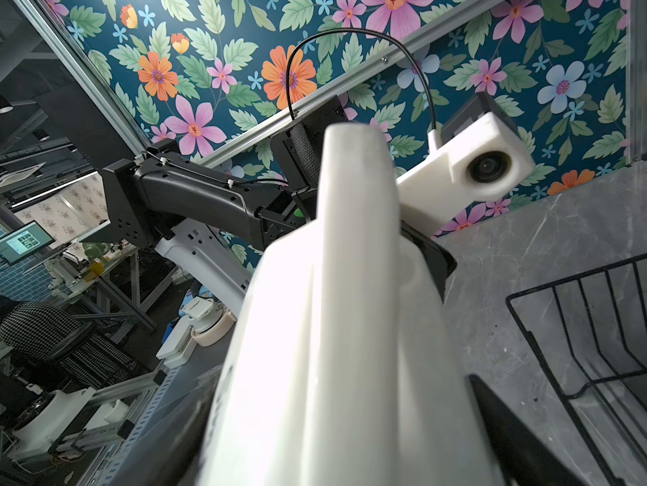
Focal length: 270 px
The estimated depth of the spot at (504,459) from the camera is 2.8 in.
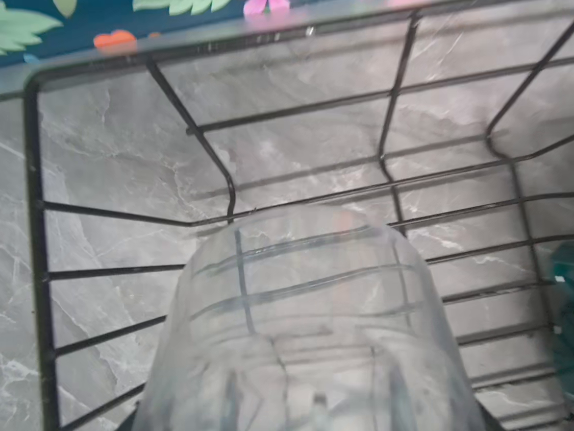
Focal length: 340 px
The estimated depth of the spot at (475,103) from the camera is 9.7 in.
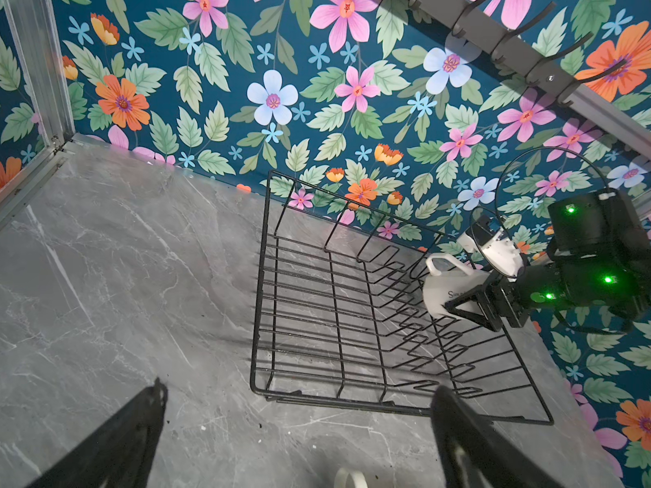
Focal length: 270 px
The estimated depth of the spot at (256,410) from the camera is 13.5 in.
